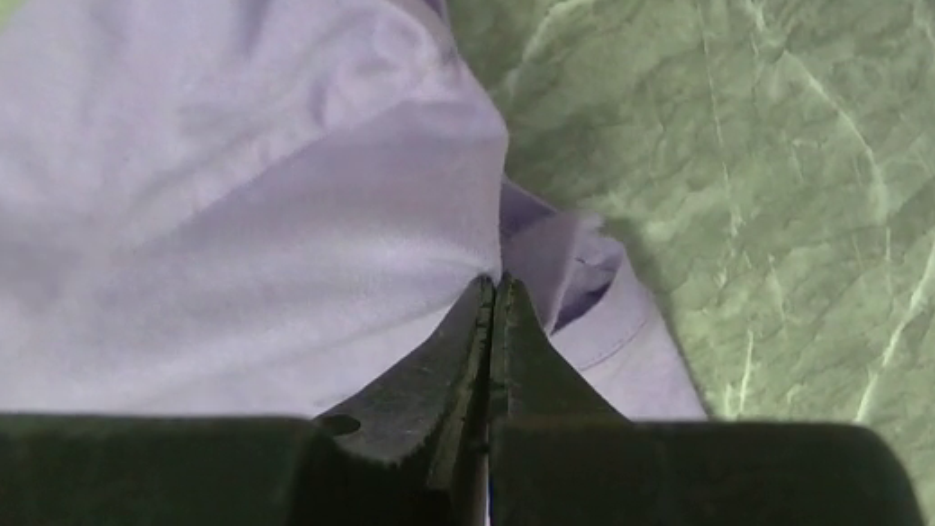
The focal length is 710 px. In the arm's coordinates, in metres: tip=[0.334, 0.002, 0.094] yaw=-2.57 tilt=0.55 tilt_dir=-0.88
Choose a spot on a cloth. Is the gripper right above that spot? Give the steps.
Cloth: at (222, 186)
Going straight down, the gripper lands at: (526, 184)
Error right in the picture ≈ -0.096 m
Error up in the picture ≈ 0.000 m
Picture right, in the arm's axes = (cos(yaw), sin(yaw)) = (cos(-2.57), sin(-2.57)) = (-0.841, -0.541)
Picture up, in the arm's axes = (-sin(yaw), cos(yaw)) = (0.541, -0.841)
Move = error right * picture right + error up * picture up = -0.096 * (-0.841, -0.541) + 0.000 * (0.541, -0.841) = (0.081, 0.052) m
Goal = tip + move = (0.334, 0.002) + (0.081, 0.052) = (0.415, 0.054) m
Length of the move = sqrt(0.081^2 + 0.052^2) = 0.096 m
Lined up (within 0.02 m)? 0.096 >= 0.02, so no
